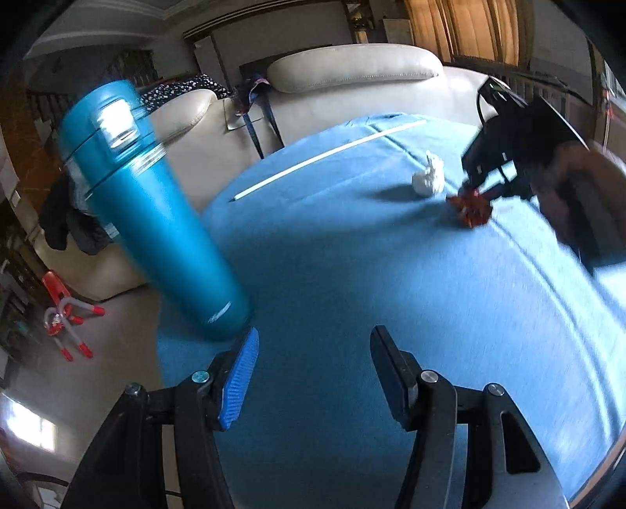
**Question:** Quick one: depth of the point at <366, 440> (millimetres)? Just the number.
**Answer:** 135

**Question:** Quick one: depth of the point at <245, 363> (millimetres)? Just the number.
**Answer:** 94

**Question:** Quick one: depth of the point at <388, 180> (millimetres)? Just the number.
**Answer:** 343

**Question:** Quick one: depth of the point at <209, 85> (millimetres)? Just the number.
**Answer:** 575

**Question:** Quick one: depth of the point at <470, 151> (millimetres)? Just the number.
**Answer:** 178

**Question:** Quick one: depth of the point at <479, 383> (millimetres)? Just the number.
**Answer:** 137

